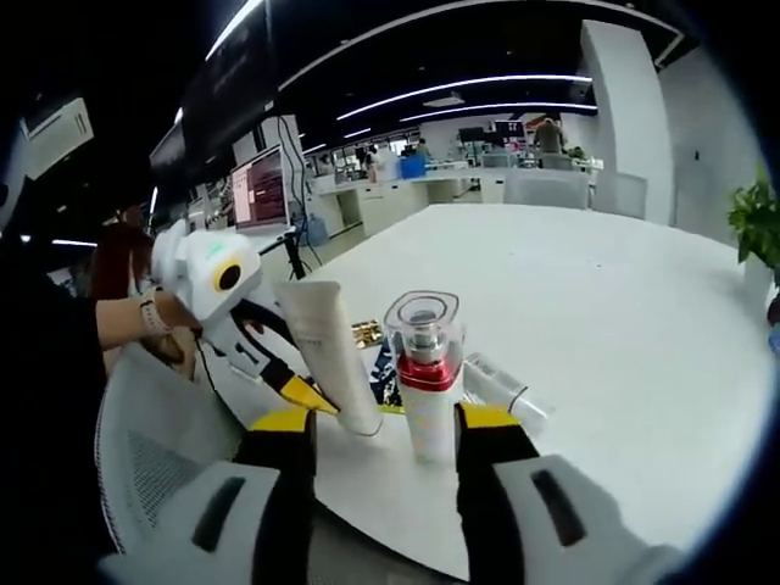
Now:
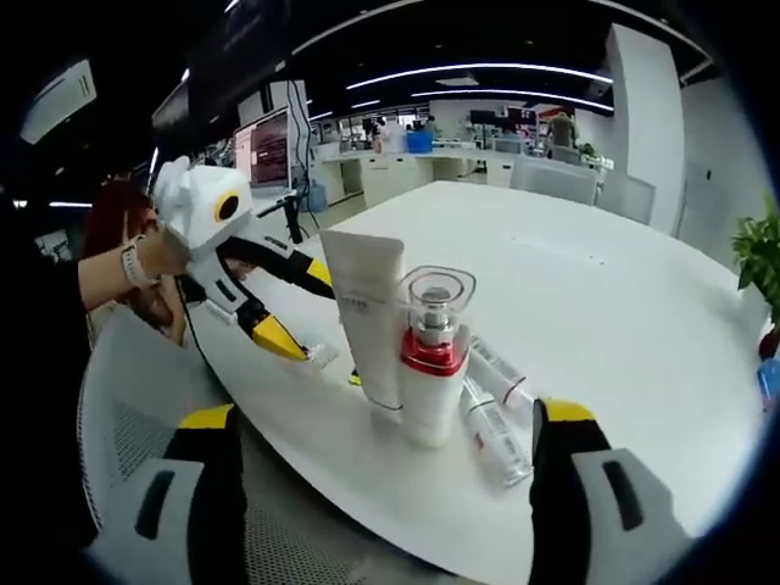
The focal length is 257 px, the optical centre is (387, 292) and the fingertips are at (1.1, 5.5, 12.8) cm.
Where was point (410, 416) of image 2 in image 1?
[414, 433]
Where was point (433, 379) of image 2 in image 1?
[429, 395]
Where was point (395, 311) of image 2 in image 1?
[391, 336]
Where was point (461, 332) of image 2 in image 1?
[451, 348]
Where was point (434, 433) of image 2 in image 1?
[435, 446]
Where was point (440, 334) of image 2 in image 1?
[432, 352]
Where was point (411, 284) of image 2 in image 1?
[399, 310]
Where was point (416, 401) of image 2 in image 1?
[417, 418]
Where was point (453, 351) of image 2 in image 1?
[446, 367]
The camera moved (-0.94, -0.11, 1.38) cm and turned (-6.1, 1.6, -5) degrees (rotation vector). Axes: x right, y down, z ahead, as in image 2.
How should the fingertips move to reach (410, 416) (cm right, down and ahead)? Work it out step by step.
In image 1: (414, 433)
Lens distortion: too large to triangulate
Depth by eye ≈ 18.3 cm
Right of the camera ≈ 1.8 cm
Down from the camera ≈ 9.7 cm
From the fingertips = (right, down, depth) - fingertips = (1.8, 9.7, 18.3) - (1.1, 5.5, 12.8) = (0.7, 4.2, 5.5) cm
Is that point where the fingertips would close? no
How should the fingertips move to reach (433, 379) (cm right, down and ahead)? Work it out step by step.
In image 1: (429, 395)
Lens distortion: small
Corrected for the turn = (429, 395) rotated by (6.1, -1.6, 5) degrees = (413, 367)
Parallax in x = 413 - 433 = -20 px
Pixels from centre = 413 - 387 = 26 px
Depth = (focal length · move right - pixels from centre · move ahead) / parallax = (257 · (-0.94) - 26 · 1.38) / (-20) = (-241.58 - 35.88) / (-20) = -277.46 / (-20) = 13.9 cm
Right of the camera ≈ 2.6 cm
Down from the camera ≈ 5.0 cm
From the fingertips = (right, down, depth) - fingertips = (2.6, 5.0, 13.9) - (1.1, 5.5, 12.8) = (1.5, -0.5, 1.1) cm
Is that point where the fingertips would close? maybe
